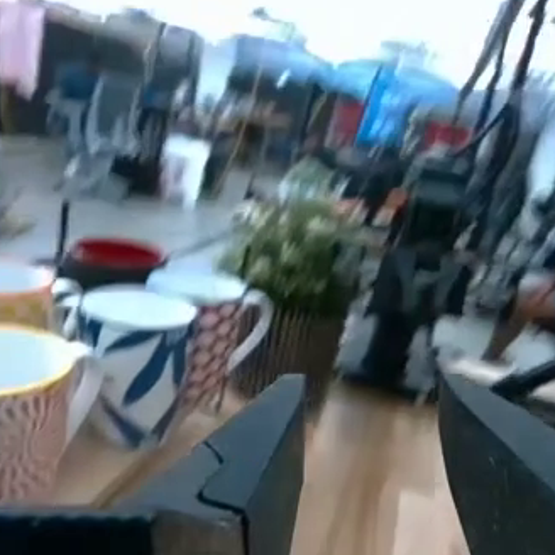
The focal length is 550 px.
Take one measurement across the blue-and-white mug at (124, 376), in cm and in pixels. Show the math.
True size ≈ 12.1 cm
Opposite edges: (117, 443), (134, 285)
Size in the image = sqrt((134 - 117)^2 + (443 - 285)^2) = 159 px
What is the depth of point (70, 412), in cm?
32.2
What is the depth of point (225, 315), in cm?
46.8
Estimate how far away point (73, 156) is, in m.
4.983
